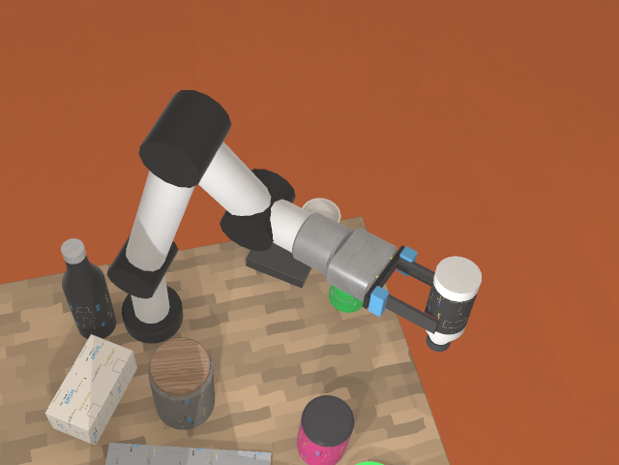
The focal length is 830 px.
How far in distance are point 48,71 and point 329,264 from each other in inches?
80.98

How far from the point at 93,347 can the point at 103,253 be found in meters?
1.219

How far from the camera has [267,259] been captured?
136.4 centimetres

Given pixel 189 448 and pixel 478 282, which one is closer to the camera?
pixel 478 282

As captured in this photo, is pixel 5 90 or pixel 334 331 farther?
pixel 5 90

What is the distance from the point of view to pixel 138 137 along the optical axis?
2.627 meters

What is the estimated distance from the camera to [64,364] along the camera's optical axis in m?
1.269

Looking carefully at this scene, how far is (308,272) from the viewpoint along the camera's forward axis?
4.482 ft

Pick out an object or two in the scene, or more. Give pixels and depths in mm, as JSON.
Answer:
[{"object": "can", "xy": [324, 430], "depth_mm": 1131}, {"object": "bottle", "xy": [86, 292], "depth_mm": 1170}, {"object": "box", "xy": [92, 389], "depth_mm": 1181}]

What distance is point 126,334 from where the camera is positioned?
1.303m

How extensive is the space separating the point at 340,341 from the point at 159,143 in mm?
588

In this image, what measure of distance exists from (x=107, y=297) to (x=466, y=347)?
1.346 meters

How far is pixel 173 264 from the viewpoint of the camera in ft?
4.509

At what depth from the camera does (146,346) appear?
1295 mm

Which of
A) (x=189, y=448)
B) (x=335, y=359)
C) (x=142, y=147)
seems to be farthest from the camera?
(x=335, y=359)

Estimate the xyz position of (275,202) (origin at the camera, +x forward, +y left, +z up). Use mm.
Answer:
(1016, 42, 36)

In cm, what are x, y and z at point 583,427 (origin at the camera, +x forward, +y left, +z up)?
(222.6, -74.5, -53.0)

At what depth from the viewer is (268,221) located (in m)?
1.005
